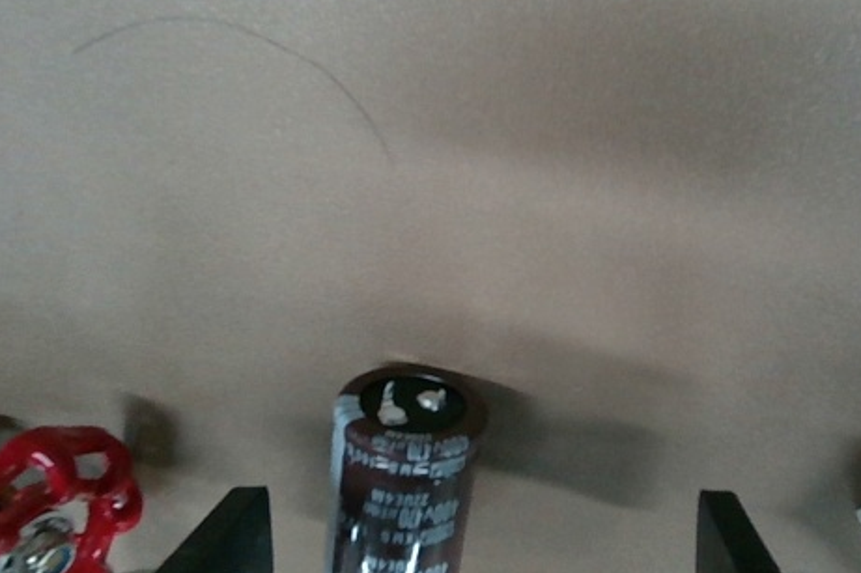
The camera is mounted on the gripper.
Operator: If the gripper drifted off the dark electrolytic capacitor and ended up over the red handwheel, which way did it drift, right or left?
a) left b) right
Robot: a
Operator: Suppose the dark electrolytic capacitor leans over sideways onto the red handwheel. Which side of the dark electrolytic capacitor should be propped, left or right, camera's view?
a) left b) right
Robot: a
